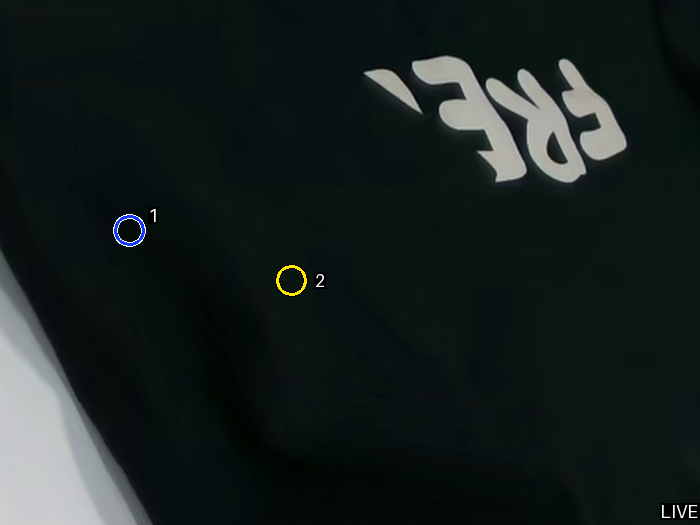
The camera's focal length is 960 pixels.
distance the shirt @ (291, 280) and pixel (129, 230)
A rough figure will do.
about 4 centimetres

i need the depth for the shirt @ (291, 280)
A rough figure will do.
about 25 centimetres

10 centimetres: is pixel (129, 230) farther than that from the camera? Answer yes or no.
yes

